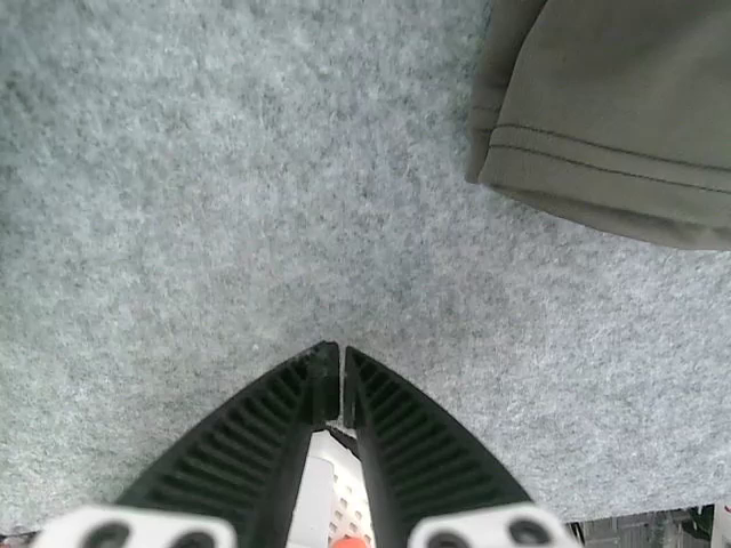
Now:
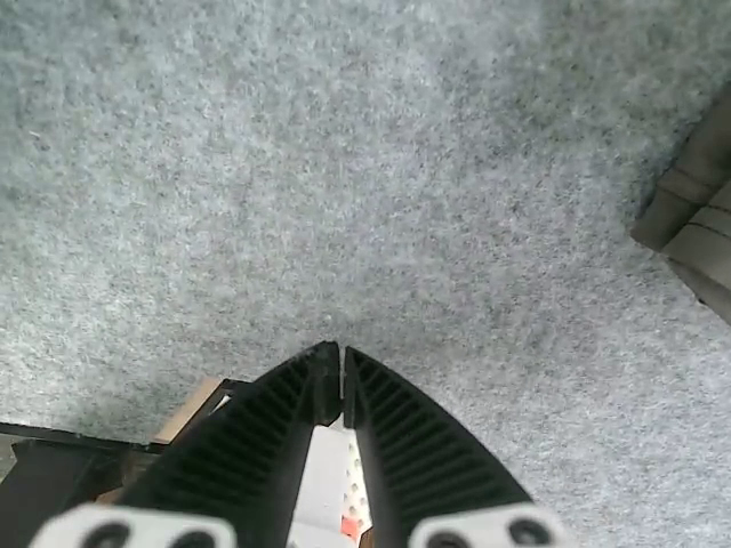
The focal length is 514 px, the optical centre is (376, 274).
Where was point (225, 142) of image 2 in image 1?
[105, 223]
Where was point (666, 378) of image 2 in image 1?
[592, 303]
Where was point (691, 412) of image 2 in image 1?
[638, 330]
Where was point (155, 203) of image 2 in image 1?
[75, 295]
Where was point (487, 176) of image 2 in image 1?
[326, 174]
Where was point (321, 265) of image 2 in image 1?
[228, 301]
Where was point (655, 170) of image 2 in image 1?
[466, 116]
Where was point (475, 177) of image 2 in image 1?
[317, 179]
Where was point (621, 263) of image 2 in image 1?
[485, 208]
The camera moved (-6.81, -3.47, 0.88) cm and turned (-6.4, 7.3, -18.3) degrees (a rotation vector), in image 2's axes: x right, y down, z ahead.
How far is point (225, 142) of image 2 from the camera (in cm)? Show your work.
In image 1: (105, 223)
Lens distortion: small
Without the rotation = (105, 223) rotated by (6.4, -7.3, 18.3) degrees = (50, 55)
Parallax in x = 50 - 225 = -175 px
Pixels from centre = 50 - 376 = -326 px
Depth = (focal length × move right - pixels from centre × move ahead) / parallax = (514 × (-6.81) - (-326) × 0.88) / (-175) = (-3500.34 - (-286.88)) / (-175) = -3213.46 / (-175) = 18.4 cm
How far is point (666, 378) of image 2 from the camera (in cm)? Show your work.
In image 1: (592, 303)
Lens distortion: small
Without the rotation = (592, 303) rotated by (6.4, -7.3, 18.3) degrees = (508, 300)
Parallax in x = 508 - 666 = -158 px
Pixels from centre = 508 - 376 = 132 px
Depth = (focal length × move right - pixels from centre × move ahead) / parallax = (514 × (-6.81) - 132 × 0.88) / (-158) = (-3500.34 - 116.16) / (-158) = -3616.5 / (-158) = 22.9 cm
